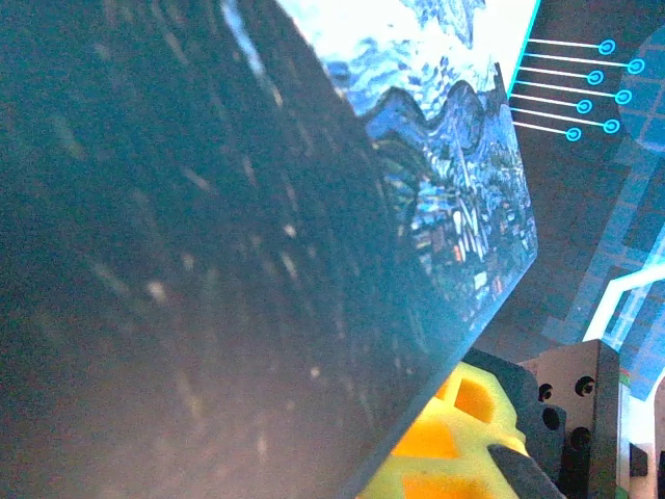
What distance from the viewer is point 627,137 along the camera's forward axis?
517 mm

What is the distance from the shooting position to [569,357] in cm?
13.2

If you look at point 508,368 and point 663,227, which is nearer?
point 508,368

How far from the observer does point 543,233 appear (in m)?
0.586

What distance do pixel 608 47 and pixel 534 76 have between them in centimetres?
8.7

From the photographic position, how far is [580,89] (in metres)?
0.537

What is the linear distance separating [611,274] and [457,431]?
1.981 ft

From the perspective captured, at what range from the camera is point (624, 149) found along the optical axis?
52.0 centimetres

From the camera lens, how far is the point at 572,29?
1.743 ft

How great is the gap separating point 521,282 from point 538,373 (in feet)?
1.710

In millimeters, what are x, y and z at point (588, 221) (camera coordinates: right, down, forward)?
(354, -37, 554)

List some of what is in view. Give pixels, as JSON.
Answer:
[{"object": "tin box", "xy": [447, 177]}]

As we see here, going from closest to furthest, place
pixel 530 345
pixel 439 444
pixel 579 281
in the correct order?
pixel 439 444 < pixel 579 281 < pixel 530 345

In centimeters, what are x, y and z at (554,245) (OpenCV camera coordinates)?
(32.1, -0.4, 58.1)

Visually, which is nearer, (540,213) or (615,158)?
(615,158)

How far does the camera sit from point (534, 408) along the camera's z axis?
11.3 cm

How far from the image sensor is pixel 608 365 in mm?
124

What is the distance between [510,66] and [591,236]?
0.256 m
